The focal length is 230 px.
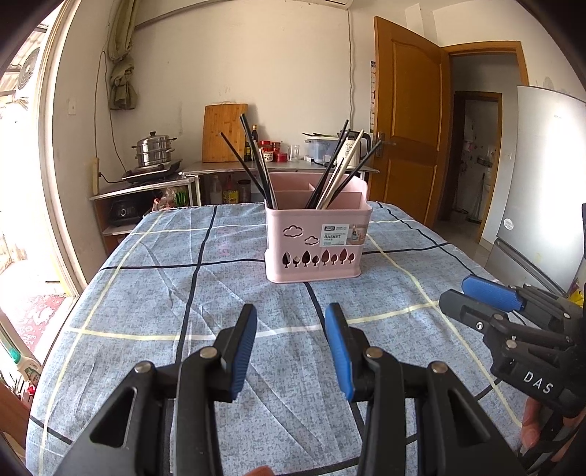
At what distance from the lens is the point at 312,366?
0.659ft

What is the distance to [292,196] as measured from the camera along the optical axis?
0.313 meters

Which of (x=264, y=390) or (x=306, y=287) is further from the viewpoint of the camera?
(x=306, y=287)

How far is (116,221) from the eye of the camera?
1165mm

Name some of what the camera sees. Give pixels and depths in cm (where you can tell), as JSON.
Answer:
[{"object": "wooden door", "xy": [407, 128], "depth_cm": 128.9}, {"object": "fridge", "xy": [542, 183]}, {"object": "pink utensil basket", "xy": [317, 242], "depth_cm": 30.6}, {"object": "blue checked tablecloth", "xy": [154, 293], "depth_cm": 27.9}, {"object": "cutting board", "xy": [227, 129]}, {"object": "steamer pot", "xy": [154, 154], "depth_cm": 109.9}]

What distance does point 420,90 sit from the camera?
1143mm

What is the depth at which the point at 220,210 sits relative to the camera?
576mm

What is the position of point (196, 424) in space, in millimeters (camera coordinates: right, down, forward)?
(-25, 47, 44)

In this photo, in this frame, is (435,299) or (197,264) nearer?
(435,299)

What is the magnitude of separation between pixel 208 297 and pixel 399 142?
63.62 inches

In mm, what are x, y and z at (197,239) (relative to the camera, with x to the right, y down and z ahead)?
(-187, -24, 432)

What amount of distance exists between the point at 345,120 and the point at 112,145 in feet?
5.836

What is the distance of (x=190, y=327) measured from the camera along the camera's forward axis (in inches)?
9.22

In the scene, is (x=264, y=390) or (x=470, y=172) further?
(x=470, y=172)

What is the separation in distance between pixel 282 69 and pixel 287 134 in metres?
0.541

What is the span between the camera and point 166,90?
115.0cm

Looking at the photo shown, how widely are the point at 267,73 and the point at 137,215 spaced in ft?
4.440

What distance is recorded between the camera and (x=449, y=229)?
2.481 m
